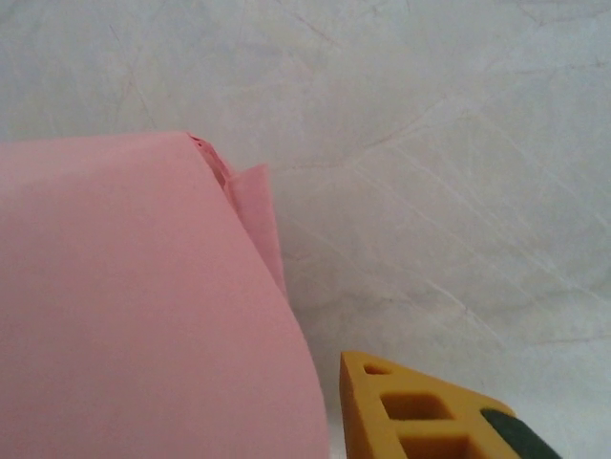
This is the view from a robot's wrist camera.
camera to the spot at pixel (534,42) distance pls
Tell me briefly.
Depth: 10.4 cm.
camera to the spot at pixel (404,349) distance pls
Tell me briefly.
Depth: 10.4 cm.
camera to the spot at pixel (242,165) distance pls
Tell me briefly.
Depth: 10.4 cm.
camera to the spot at pixel (562,140) distance pls
Tell me briefly.
Depth: 10.4 cm.
camera to the spot at pixel (518,156) distance pls
Tell me briefly.
Depth: 10.4 cm.
